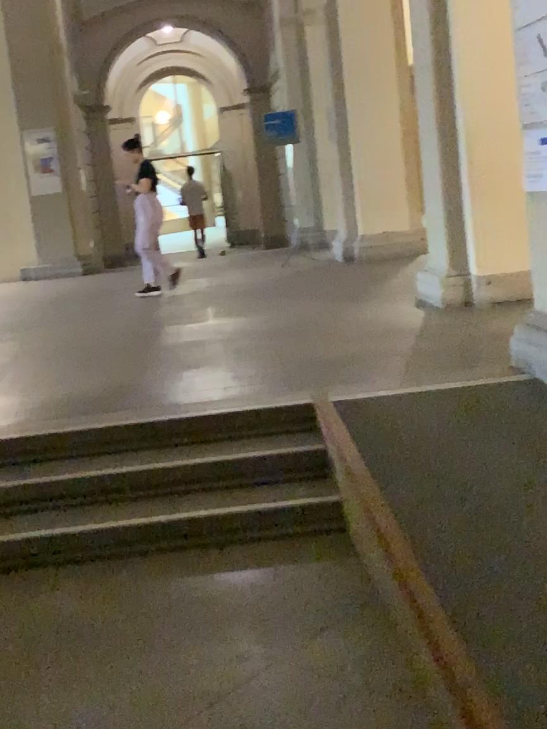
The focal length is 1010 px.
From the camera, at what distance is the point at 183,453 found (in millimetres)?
4680

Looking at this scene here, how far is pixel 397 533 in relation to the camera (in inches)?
128

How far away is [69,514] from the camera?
4366 mm

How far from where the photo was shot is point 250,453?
4567 mm

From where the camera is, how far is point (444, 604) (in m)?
2.91

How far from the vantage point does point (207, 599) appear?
3.63 meters

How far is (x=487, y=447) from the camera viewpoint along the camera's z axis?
4.00 m

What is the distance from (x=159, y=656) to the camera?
128 inches

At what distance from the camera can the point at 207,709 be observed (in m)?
2.91
